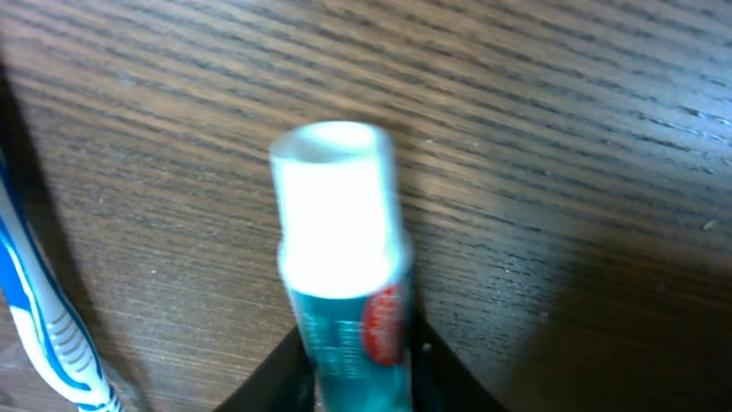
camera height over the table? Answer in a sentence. The camera is 68 mm above the table.
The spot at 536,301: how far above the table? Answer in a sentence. The spot at 536,301 is 0 mm above the table.
